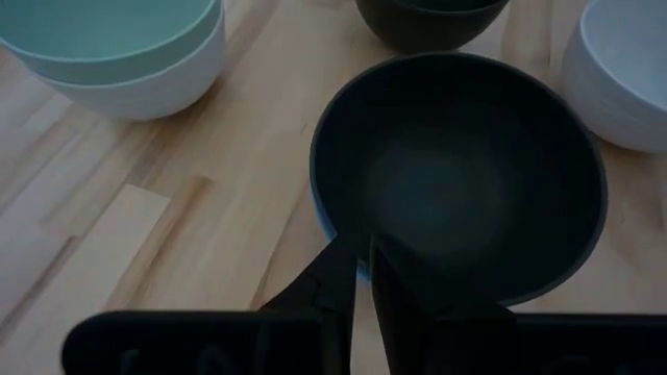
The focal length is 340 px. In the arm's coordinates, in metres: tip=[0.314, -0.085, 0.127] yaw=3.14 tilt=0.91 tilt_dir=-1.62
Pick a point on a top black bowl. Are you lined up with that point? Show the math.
Top black bowl: at (418, 25)
Going straight down, the gripper lands at: (339, 327)
Gap right in the image ≈ 0.057 m
Gap up in the image ≈ 0.206 m
Image right, in the arm's axes = (cos(yaw), sin(yaw)) = (cos(3.14), sin(3.14)) = (-1.000, 0.002)
Image up, in the arm's axes = (-sin(yaw), cos(yaw)) = (-0.002, -1.000)
Move = gap right · image right + gap up · image up = 0.057 · (-1.000, 0.002) + 0.206 · (-0.002, -1.000) = (-0.057, -0.206) m
Target = tip + move = (0.314, -0.085) + (-0.057, -0.206) = (0.257, -0.291) m
Distance to move = √((-0.057)² + (-0.206)²) = 0.214 m
Lined up (within 0.02 m)? 0.214 ≥ 0.02, so no
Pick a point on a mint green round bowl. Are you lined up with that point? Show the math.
Mint green round bowl: at (89, 42)
Going straight down, the gripper lands at: (339, 327)
Gap right in the image ≈ -0.213 m
Gap up in the image ≈ 0.214 m
Image right, in the arm's axes = (cos(yaw), sin(yaw)) = (cos(3.14), sin(3.14)) = (-1.000, 0.002)
Image up, in the arm's axes = (-sin(yaw), cos(yaw)) = (-0.002, -1.000)
Move = gap right · image right + gap up · image up = -0.213 · (-1.000, 0.002) + 0.214 · (-0.002, -1.000) = (0.213, -0.214) m
Target = tip + move = (0.314, -0.085) + (0.213, -0.214) = (0.527, -0.299) m
Distance to move = √(0.213² + (-0.214)²) = 0.302 m
Lined up (within 0.02 m)? 0.302 ≥ 0.02, so no
